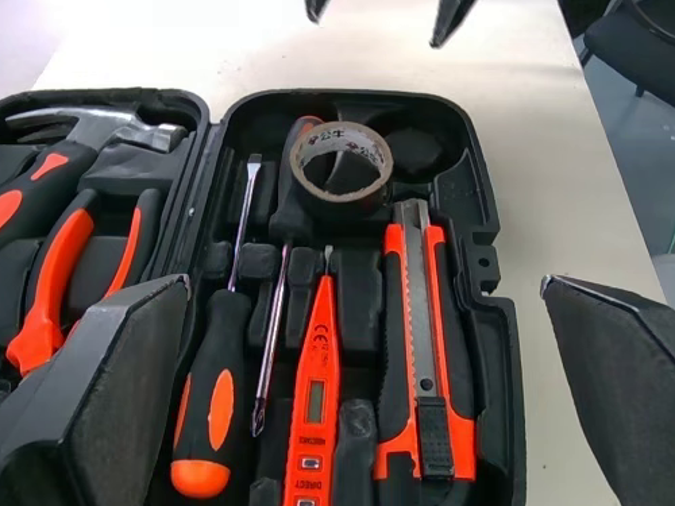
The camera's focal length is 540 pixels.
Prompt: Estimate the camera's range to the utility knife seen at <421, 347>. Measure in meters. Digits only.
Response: 0.219

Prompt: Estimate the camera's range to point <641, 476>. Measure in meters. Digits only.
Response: 0.073

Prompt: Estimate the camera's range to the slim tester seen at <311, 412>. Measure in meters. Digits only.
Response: 0.202

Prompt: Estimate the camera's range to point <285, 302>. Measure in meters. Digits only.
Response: 0.237

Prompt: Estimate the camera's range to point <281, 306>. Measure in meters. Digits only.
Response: 0.235

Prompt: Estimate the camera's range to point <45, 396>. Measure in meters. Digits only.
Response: 0.061

